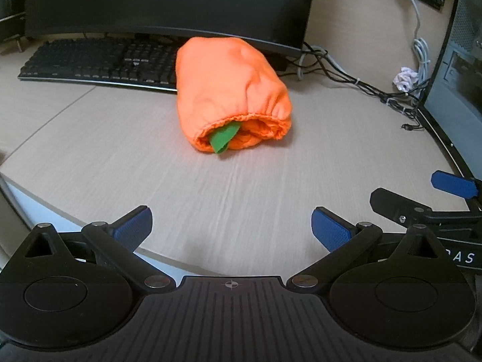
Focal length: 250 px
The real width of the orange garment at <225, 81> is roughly 152 millimetres.
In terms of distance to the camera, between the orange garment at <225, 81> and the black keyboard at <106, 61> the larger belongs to the black keyboard.
